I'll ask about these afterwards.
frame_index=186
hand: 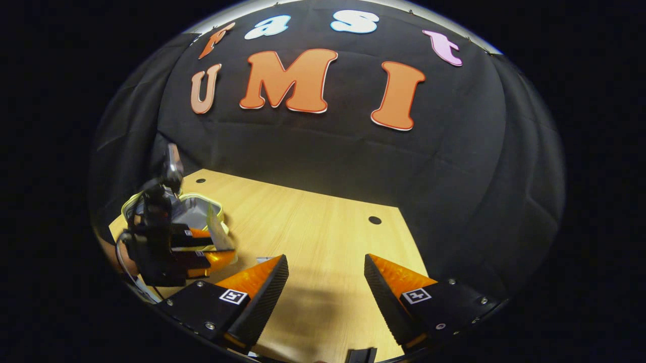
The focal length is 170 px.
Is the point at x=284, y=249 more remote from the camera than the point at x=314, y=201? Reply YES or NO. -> NO
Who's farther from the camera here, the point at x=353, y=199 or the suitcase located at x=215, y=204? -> point at x=353, y=199
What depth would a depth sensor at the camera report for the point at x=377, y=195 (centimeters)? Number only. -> 67
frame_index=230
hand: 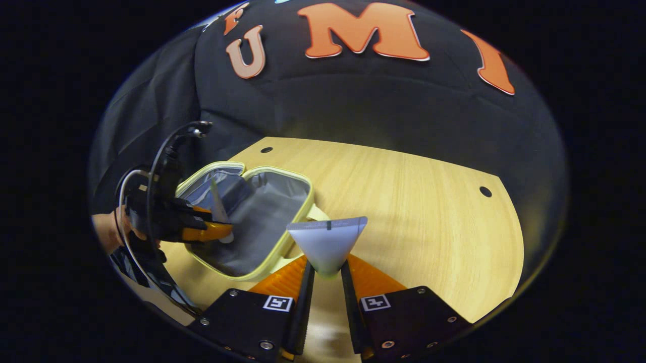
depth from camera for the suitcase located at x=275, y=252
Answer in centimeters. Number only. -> 22
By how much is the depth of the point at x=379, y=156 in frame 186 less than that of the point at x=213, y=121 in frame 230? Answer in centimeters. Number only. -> 18
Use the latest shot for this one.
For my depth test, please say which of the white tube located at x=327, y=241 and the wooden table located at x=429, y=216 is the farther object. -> wooden table
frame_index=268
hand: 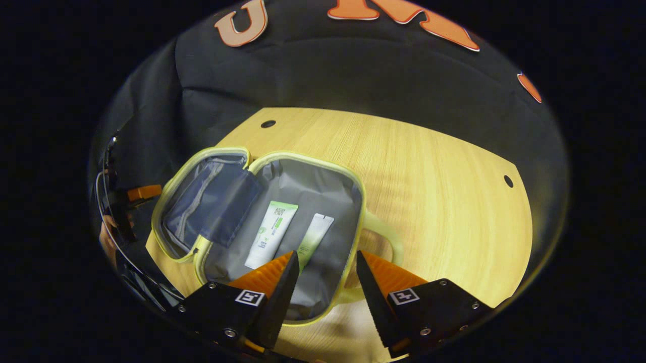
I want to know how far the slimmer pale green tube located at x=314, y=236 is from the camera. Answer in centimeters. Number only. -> 25
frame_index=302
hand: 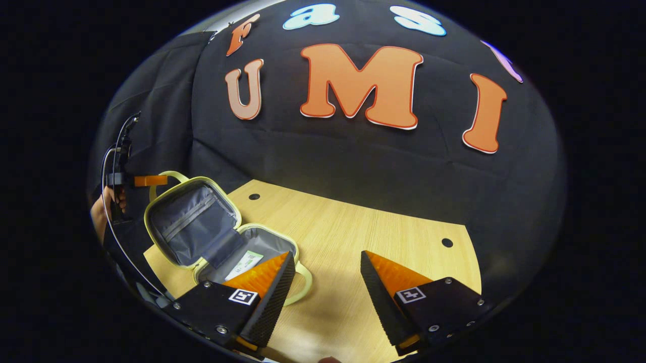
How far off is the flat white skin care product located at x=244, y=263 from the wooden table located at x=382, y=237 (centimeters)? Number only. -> 45
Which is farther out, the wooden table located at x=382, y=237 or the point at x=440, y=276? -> wooden table located at x=382, y=237
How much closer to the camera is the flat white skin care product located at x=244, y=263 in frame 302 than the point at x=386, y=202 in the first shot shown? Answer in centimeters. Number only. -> 32
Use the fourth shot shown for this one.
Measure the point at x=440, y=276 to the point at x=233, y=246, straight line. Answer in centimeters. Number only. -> 64
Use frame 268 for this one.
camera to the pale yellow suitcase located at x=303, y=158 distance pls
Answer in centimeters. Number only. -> 28
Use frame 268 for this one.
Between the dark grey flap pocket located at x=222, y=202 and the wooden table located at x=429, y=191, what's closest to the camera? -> dark grey flap pocket
